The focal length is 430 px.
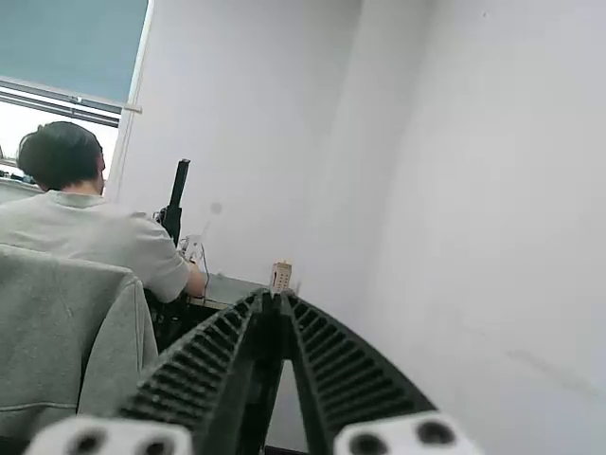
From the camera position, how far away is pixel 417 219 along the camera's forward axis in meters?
1.287

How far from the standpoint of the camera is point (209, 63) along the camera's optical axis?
227.3cm

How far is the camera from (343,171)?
6.681 feet

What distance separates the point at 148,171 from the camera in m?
2.262

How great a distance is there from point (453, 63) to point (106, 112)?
1.807 meters

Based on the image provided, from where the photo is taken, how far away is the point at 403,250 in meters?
1.321

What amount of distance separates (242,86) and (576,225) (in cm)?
184.8

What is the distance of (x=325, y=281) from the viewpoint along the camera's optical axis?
1920 mm

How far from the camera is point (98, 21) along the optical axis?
7.725 ft

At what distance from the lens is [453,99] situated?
1253mm

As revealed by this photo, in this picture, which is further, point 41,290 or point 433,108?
point 433,108

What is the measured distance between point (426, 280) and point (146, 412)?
1148mm

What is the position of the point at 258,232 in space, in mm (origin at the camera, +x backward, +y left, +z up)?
(-2235, 207, -59)

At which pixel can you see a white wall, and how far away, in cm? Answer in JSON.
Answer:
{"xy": [454, 190], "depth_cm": 113.3}

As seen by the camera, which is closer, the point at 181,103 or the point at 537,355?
the point at 537,355

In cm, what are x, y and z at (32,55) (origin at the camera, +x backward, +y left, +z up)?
(-235.6, 145.0, 90.7)

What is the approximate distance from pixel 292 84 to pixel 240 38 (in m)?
0.368

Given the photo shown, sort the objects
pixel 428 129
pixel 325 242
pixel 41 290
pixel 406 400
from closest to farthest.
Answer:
1. pixel 406 400
2. pixel 41 290
3. pixel 428 129
4. pixel 325 242
